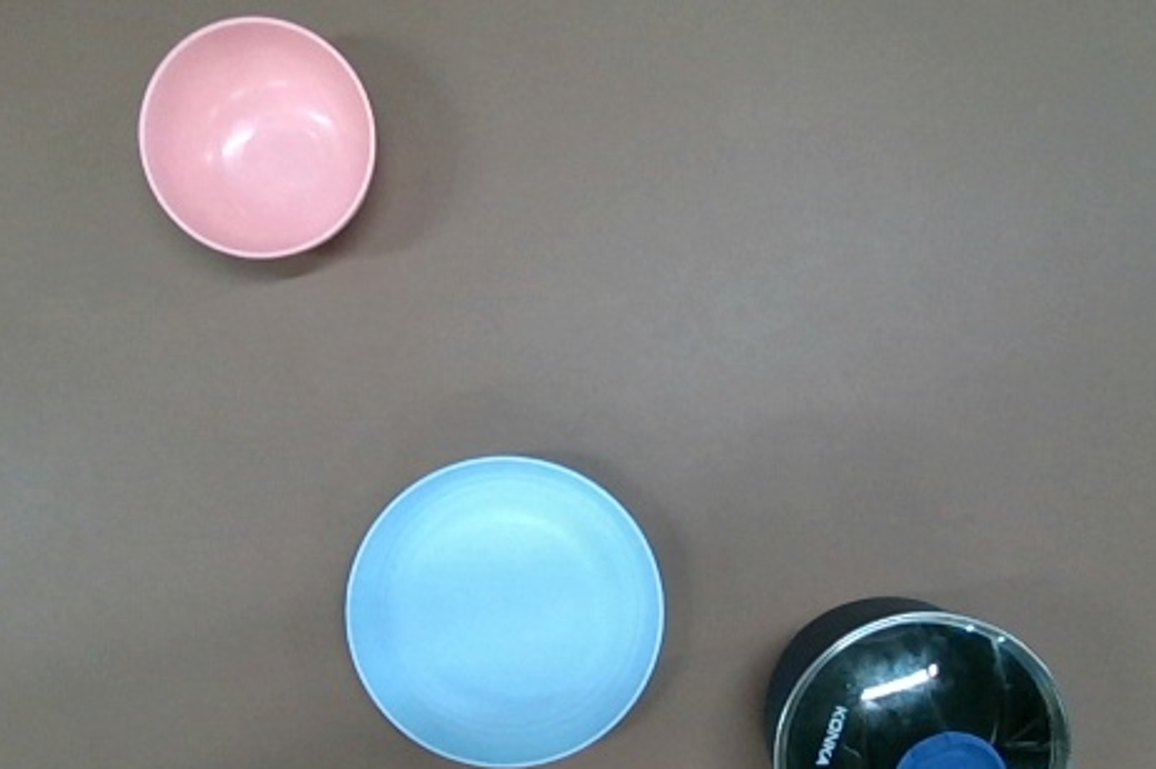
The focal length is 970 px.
[INFO] true width of the pink plate near <253, 108>: 13 cm
[INFO] the light blue plate near <503, 592>_width: 20 cm
[INFO] the pink plate near <253, 108> distance from the light blue plate near <503, 592>: 34 cm
